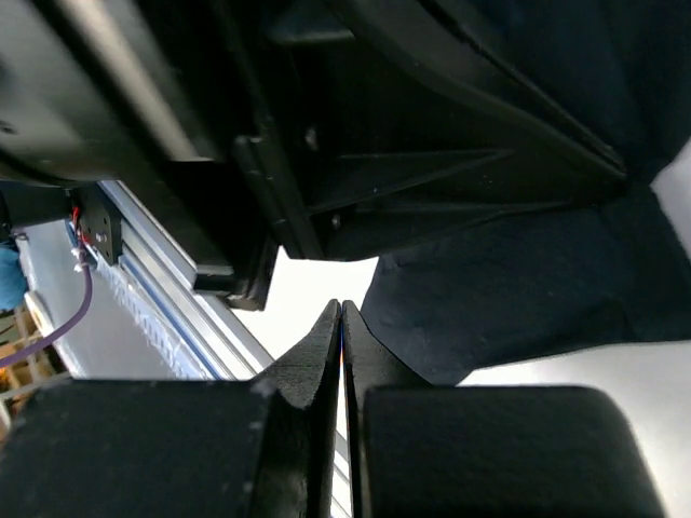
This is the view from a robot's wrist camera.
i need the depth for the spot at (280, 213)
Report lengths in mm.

Roughly 99 mm

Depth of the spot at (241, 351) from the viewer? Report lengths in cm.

Roughly 29.8 cm

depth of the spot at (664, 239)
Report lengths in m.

Roughly 0.111 m

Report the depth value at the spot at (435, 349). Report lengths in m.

Roughly 0.169 m

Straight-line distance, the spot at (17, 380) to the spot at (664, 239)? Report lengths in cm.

Roughly 455.9 cm

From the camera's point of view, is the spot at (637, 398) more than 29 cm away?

No

